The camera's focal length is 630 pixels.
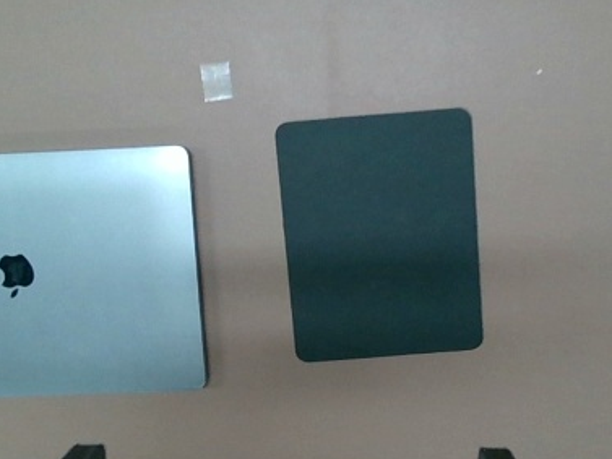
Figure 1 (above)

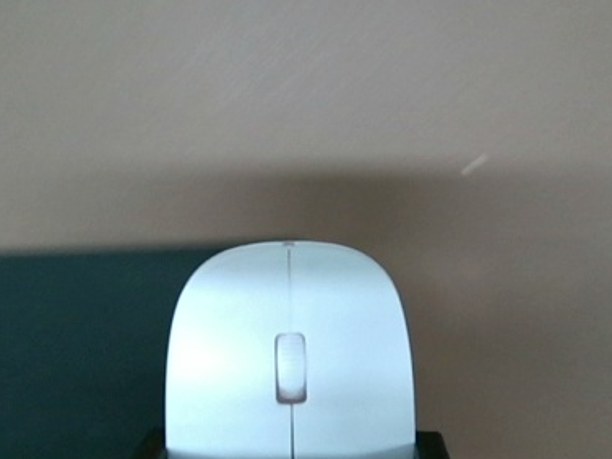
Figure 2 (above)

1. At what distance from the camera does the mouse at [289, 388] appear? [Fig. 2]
About 139 mm.
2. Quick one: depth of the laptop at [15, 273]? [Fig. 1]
I'd estimate 541 mm.
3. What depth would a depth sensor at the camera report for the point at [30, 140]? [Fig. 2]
Approximately 224 mm.
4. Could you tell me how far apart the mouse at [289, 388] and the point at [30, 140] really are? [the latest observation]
142 mm
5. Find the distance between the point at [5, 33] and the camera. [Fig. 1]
Roughly 523 mm.
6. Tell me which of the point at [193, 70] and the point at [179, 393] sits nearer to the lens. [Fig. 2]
The point at [179, 393] is nearer.
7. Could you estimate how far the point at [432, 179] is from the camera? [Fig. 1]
About 523 mm from the camera.
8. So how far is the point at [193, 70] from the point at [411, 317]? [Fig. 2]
Straight line: 117 mm.
